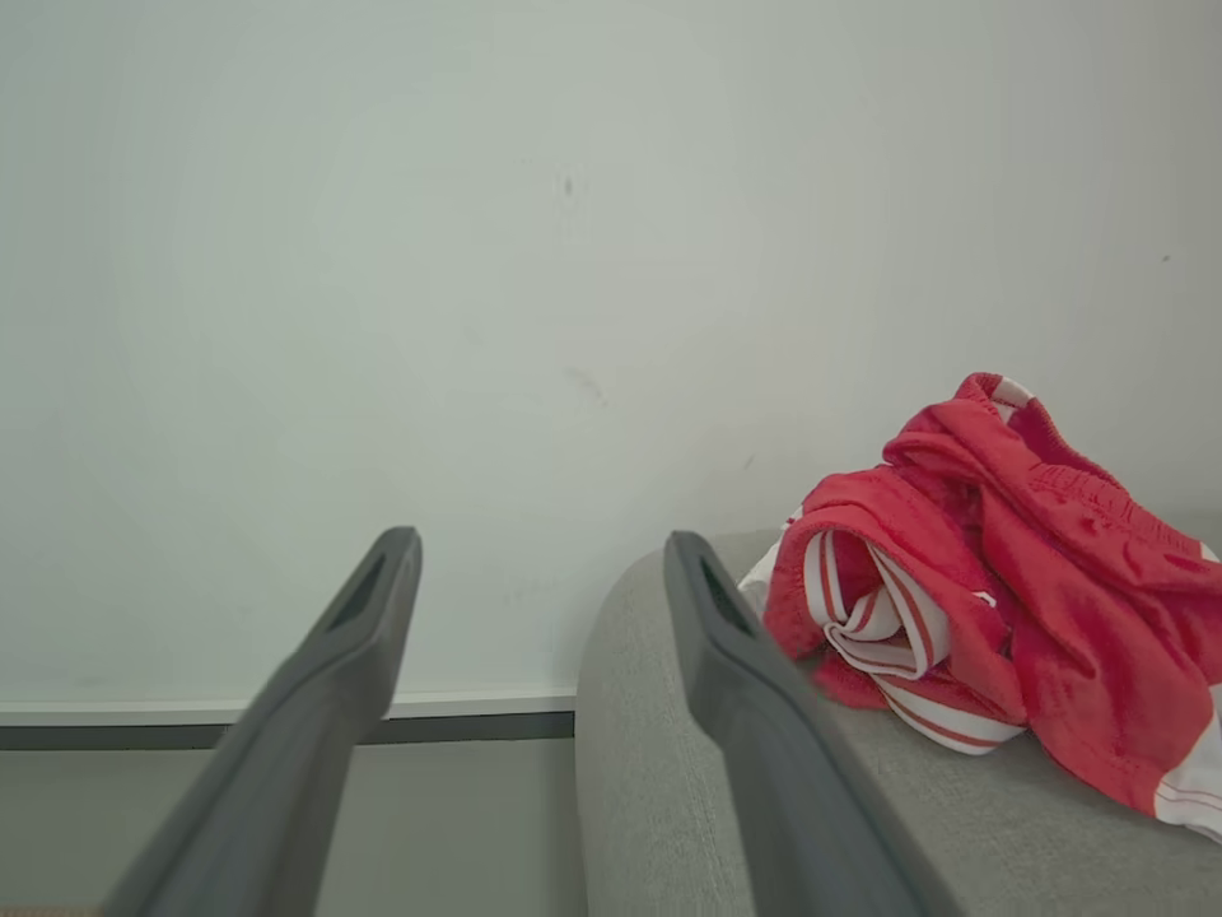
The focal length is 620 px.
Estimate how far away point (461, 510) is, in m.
0.62
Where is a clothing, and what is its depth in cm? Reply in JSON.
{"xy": [1010, 613], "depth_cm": 26.0}
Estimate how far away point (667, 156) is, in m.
0.49
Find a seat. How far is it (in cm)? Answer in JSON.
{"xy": [1010, 841], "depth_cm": 23.6}
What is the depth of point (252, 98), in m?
0.47
